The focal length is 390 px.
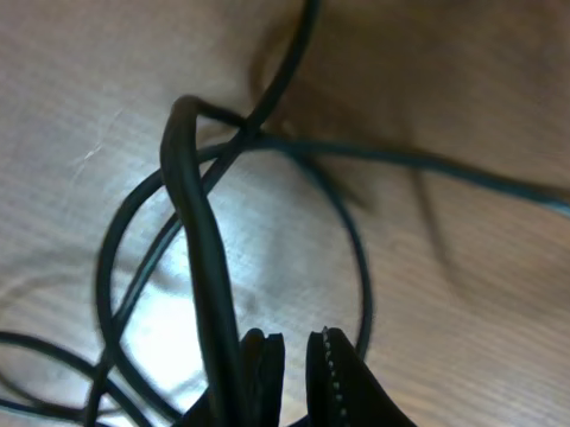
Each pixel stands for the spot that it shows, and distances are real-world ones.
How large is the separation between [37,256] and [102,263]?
0.97 inches

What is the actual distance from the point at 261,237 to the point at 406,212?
0.057 meters

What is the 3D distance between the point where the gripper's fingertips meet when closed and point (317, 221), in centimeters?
6.3

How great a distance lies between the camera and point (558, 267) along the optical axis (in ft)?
0.524

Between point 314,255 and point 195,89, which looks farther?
point 314,255

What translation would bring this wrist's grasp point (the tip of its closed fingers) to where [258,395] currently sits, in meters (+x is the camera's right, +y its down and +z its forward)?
(-0.007, 0.001, -0.022)

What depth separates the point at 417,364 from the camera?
176mm

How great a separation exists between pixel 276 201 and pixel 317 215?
0.67 inches

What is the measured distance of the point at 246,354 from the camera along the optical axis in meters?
0.076

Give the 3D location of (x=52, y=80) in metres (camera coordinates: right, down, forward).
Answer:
(-0.076, -0.044, 0.129)

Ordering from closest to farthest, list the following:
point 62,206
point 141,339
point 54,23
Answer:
1. point 54,23
2. point 62,206
3. point 141,339

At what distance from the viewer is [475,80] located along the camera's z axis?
13.2 centimetres

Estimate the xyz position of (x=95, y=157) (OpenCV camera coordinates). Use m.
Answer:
(-0.067, -0.020, 0.138)

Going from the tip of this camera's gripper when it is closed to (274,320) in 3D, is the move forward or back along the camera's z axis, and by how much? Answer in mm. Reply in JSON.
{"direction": "forward", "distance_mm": 70}

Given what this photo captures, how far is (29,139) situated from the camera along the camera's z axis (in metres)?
0.135

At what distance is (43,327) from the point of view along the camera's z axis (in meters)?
0.163

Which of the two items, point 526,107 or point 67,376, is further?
point 67,376

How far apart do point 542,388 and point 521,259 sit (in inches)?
3.02

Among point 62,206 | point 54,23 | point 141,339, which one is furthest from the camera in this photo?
point 141,339

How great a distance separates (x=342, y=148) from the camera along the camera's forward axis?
0.458 ft

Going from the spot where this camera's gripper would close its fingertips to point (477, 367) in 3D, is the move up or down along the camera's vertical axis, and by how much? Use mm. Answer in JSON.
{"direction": "down", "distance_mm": 39}

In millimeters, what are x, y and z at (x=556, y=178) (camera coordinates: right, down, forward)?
(106, -14, 146)

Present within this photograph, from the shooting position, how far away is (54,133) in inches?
5.30

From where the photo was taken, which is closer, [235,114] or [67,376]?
[235,114]

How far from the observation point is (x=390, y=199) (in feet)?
0.482

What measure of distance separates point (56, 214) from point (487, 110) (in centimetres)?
16.2

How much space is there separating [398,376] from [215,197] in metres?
0.119
